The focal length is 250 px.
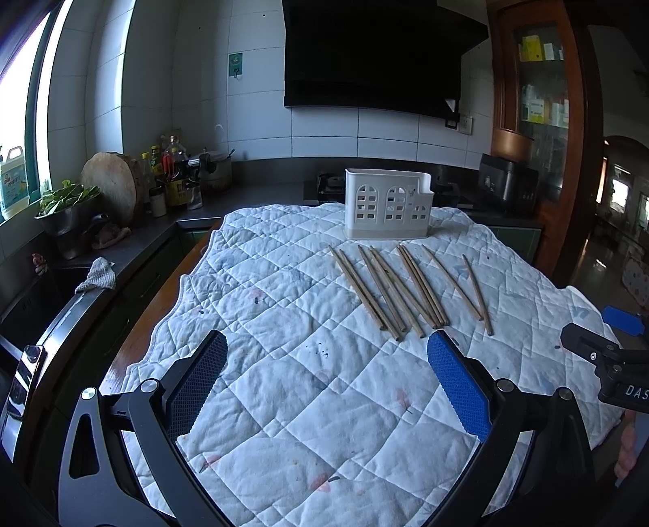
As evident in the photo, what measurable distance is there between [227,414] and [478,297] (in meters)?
0.38

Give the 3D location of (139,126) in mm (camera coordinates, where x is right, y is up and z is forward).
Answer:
(-799, 576, 718)

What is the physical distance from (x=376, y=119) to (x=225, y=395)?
1.27m

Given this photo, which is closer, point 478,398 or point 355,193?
point 478,398

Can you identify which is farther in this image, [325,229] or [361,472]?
[325,229]

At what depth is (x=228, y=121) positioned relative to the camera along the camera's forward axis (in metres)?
1.03

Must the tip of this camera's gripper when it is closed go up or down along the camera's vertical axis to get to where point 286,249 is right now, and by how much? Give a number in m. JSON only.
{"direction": "up", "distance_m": 0.059}

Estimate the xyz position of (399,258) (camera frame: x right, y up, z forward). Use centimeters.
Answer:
(13.6, 0.7, 45.9)

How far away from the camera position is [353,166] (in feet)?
3.90

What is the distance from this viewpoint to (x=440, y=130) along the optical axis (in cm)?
112.8

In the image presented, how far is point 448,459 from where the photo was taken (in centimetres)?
14.5

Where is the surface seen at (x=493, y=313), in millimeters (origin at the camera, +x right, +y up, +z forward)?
(253, -79, 315)

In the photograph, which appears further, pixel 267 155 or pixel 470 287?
pixel 267 155

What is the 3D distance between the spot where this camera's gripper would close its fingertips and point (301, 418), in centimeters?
12.6

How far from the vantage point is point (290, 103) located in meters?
0.97

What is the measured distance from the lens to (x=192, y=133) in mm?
1036

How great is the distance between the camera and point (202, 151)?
1.09 metres

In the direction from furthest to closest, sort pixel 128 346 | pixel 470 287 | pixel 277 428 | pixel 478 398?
1. pixel 470 287
2. pixel 128 346
3. pixel 277 428
4. pixel 478 398

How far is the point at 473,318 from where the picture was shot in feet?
1.01

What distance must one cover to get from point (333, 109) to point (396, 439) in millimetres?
1264

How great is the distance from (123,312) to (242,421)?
483 millimetres

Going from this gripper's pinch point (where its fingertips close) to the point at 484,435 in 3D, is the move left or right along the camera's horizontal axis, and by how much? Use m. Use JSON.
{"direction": "right", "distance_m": 0.047}

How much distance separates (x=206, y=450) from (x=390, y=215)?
50.1cm

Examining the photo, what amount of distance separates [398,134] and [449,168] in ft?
1.17

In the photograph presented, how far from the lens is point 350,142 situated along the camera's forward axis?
115.1 cm

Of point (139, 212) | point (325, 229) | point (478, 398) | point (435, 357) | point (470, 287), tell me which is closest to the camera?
point (478, 398)

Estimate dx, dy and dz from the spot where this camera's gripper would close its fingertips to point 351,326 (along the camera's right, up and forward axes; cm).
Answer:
(3.1, -4.5, 17.3)
